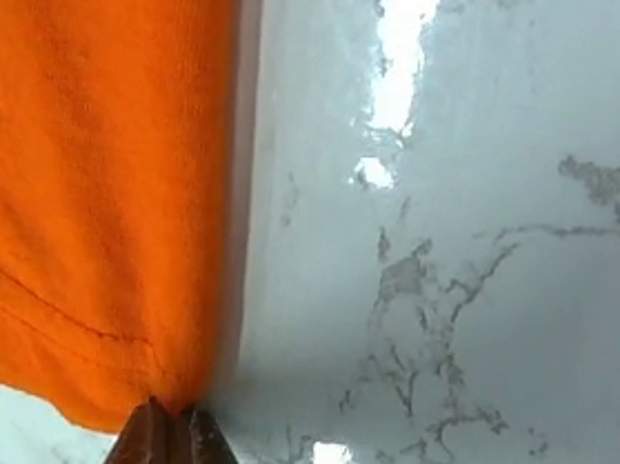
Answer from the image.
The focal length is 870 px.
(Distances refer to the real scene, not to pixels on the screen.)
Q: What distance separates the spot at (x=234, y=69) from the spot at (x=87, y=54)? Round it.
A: 2 centimeters
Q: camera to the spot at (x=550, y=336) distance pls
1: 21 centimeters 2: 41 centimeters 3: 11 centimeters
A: 3
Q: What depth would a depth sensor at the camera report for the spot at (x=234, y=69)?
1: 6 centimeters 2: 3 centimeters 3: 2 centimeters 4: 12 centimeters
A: 4
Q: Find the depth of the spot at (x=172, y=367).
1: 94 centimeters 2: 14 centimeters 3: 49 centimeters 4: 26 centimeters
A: 2
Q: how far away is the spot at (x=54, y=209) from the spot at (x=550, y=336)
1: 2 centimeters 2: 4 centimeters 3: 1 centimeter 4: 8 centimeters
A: 4
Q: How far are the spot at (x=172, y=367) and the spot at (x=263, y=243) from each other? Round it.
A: 3 centimeters
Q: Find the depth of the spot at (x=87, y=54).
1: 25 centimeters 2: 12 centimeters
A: 2
